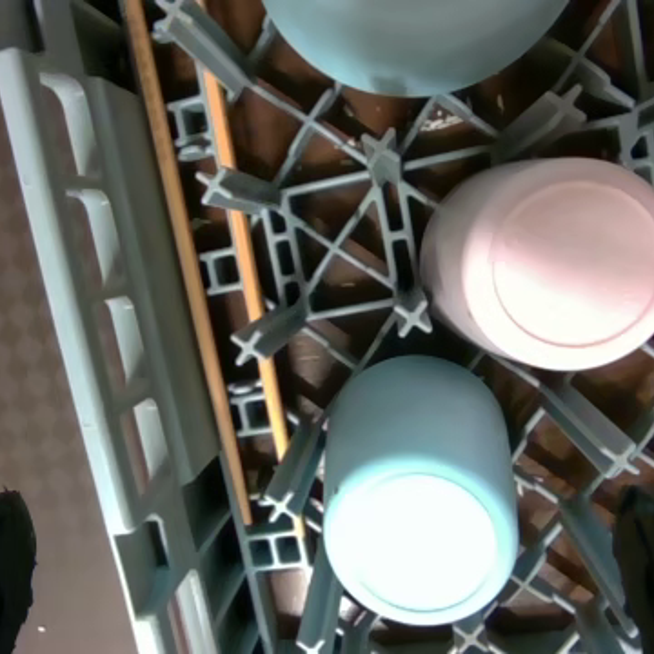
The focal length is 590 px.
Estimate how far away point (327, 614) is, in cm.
21.1
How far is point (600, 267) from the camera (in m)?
0.153
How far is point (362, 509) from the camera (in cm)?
17.3
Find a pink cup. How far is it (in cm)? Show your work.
Pixel: (553, 255)
Opposite edges: (552, 158), (552, 369)
Apparent size = 369 - 158 = 211 px
Physical size ~ 5.7 cm
Depth = focal length * physical size / apparent size = 590 * 5.7 / 211 = 15.9 cm
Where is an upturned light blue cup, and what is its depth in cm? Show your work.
Pixel: (416, 509)
Opposite edges: (324, 491), (515, 491)
Apparent size = 515 - 324 = 191 px
Physical size ~ 5.6 cm
Depth = focal length * physical size / apparent size = 590 * 5.6 / 191 = 17.3 cm
